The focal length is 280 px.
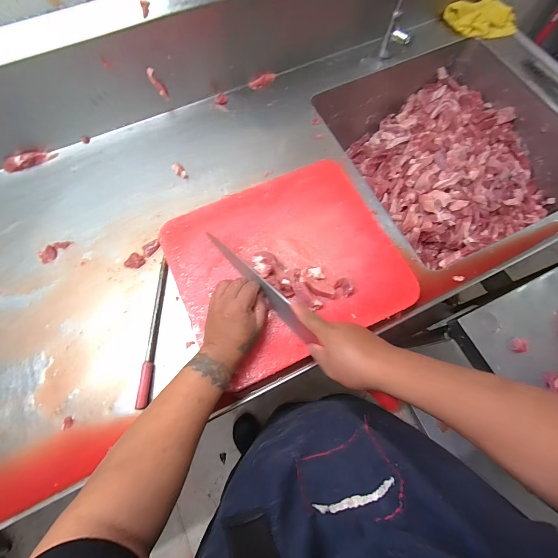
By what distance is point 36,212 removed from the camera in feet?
1.89

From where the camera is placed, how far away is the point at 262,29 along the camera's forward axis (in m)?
0.64

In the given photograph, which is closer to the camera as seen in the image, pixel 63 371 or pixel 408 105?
pixel 63 371

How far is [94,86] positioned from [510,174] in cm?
104.0

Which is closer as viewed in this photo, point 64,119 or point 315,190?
point 315,190

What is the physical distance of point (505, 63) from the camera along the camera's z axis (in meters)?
0.72

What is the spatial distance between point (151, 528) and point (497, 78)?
116.4cm

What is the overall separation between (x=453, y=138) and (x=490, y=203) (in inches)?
7.90

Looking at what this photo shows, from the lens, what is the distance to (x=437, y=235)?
0.70m

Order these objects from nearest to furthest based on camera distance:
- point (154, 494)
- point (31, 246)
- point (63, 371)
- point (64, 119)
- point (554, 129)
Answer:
point (154, 494)
point (63, 371)
point (31, 246)
point (64, 119)
point (554, 129)

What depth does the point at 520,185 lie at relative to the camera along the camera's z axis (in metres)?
0.77

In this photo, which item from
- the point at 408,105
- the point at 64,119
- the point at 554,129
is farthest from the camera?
the point at 408,105

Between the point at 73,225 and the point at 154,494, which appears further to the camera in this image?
the point at 73,225

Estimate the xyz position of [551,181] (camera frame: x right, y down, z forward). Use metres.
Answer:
(0.729, -0.260, 0.742)

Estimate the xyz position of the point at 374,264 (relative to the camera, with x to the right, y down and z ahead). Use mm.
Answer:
(177, -27, 512)

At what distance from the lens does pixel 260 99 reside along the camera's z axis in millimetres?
678

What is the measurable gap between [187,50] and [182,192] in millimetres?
288

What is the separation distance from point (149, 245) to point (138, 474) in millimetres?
401

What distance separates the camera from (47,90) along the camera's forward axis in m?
0.54

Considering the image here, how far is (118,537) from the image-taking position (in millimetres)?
253

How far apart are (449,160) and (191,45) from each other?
0.66 meters

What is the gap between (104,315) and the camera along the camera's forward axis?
20.28 inches

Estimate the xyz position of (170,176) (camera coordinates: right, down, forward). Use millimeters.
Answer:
(-239, -225, 610)
